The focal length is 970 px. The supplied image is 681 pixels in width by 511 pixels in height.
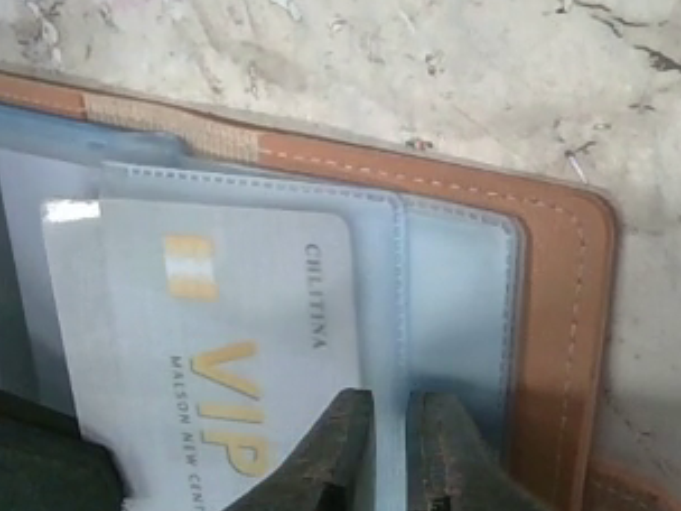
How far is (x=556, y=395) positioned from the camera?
139 millimetres

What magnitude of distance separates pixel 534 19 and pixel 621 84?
1.4 cm

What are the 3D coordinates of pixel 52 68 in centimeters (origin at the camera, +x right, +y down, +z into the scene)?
(-5.3, -3.5, 19.0)

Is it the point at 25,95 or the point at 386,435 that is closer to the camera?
the point at 386,435

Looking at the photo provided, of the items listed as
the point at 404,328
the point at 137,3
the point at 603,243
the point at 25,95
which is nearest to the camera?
the point at 603,243

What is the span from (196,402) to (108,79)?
60 millimetres

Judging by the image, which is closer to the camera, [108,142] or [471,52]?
[471,52]

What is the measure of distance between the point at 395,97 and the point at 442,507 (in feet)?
0.222

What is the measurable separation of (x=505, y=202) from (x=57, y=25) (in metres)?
0.095

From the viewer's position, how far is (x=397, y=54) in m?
0.140

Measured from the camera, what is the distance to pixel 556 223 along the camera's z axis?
0.428ft

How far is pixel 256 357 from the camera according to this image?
0.164 meters

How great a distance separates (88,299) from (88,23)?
0.161ft

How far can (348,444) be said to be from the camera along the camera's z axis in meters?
0.116

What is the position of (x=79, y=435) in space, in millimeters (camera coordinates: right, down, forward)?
(-48, 34, 187)

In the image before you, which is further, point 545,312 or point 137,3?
point 137,3

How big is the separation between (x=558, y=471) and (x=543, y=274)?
3.1cm

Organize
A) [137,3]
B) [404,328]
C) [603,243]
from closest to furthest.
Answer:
[603,243], [404,328], [137,3]

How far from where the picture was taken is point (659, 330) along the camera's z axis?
127mm

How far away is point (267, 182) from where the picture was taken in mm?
158

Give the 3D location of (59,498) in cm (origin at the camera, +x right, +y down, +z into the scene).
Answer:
(-5.0, 4.4, 17.9)

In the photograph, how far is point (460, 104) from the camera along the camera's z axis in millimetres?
136

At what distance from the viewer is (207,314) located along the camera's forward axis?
0.165 metres
